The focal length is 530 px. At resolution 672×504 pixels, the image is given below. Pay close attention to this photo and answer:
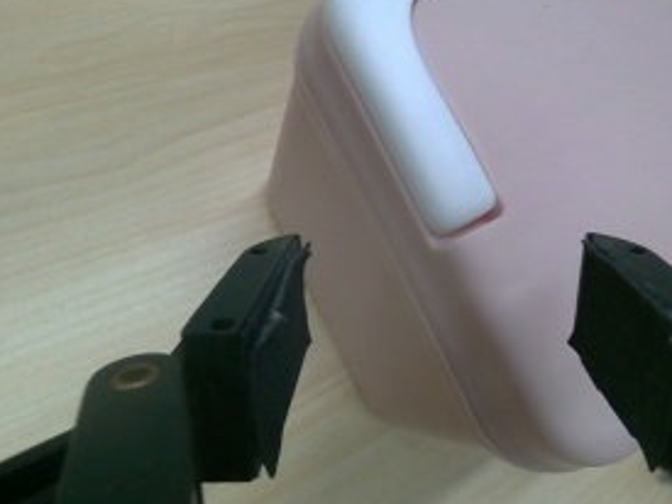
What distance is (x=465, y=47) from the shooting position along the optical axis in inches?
5.68

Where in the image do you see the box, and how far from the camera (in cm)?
(607, 167), 14.9 cm

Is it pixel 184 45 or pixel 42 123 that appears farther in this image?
pixel 184 45

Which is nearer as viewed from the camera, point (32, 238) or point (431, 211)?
point (431, 211)

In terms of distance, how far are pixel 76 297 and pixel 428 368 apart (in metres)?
0.17

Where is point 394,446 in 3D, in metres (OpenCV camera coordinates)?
(0.029, 0.096, 0.261)

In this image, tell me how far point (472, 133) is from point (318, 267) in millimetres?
114

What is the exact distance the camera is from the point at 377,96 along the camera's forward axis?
0.450ft

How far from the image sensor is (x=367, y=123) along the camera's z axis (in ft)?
0.46

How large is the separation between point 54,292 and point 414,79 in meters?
0.19

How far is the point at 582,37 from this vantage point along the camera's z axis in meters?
0.16

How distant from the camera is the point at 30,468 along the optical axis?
0.06 metres

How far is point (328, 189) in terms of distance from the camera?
0.613ft

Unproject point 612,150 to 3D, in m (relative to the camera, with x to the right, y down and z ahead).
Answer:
(0.083, -0.030, 0.151)

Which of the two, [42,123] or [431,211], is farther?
[42,123]

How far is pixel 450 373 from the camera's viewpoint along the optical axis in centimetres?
14.9

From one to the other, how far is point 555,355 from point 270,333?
0.286 feet

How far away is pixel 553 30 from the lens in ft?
0.51
